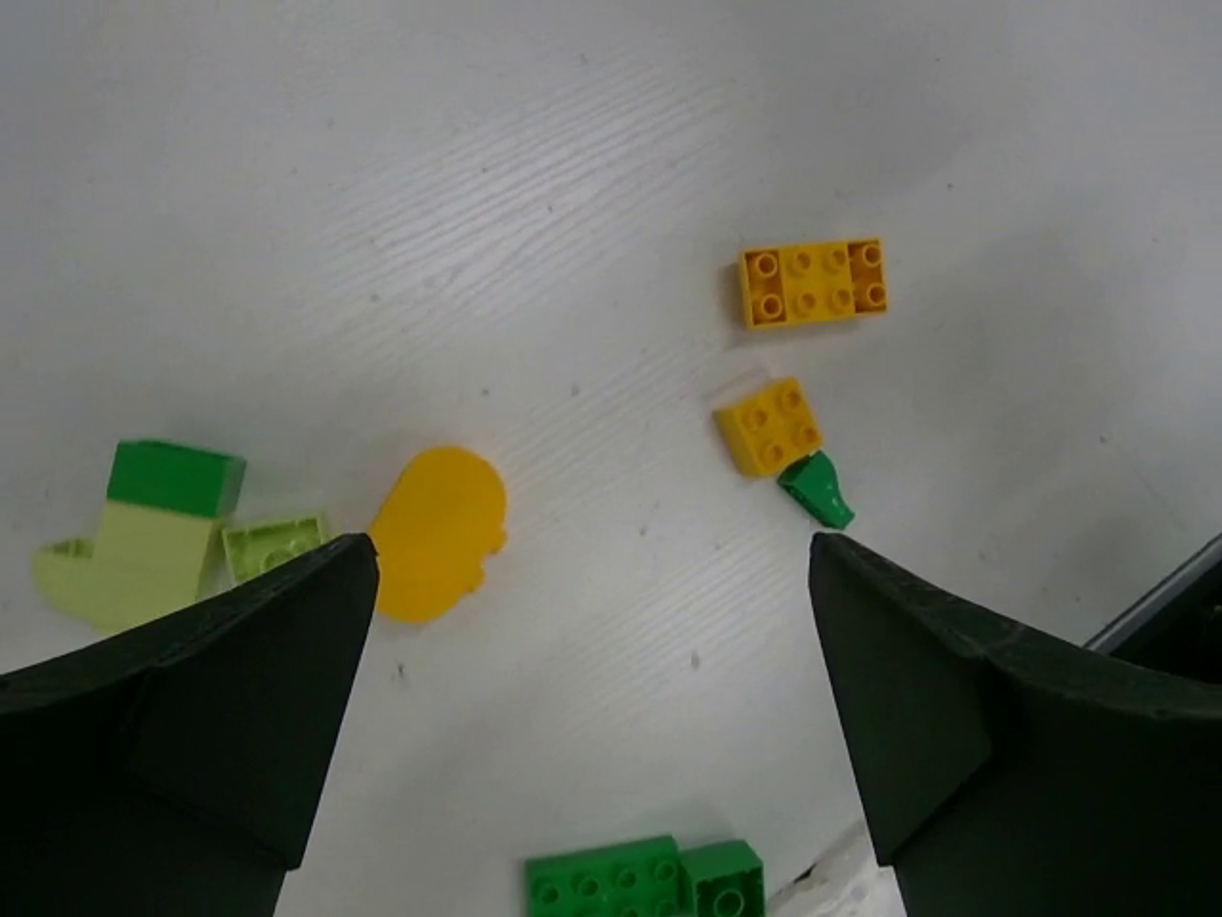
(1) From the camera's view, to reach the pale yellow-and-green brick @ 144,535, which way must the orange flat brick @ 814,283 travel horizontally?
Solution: Left
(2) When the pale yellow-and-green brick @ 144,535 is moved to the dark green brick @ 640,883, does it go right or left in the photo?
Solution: Right
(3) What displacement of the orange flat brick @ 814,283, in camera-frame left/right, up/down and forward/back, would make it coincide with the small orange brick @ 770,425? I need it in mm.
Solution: Left: 18mm, down: 57mm and back: 3mm
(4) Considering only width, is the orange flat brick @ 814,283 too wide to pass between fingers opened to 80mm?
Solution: No
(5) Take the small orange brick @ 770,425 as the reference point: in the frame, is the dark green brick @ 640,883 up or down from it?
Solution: Down
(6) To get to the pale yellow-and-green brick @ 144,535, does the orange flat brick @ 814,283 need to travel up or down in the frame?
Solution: Down
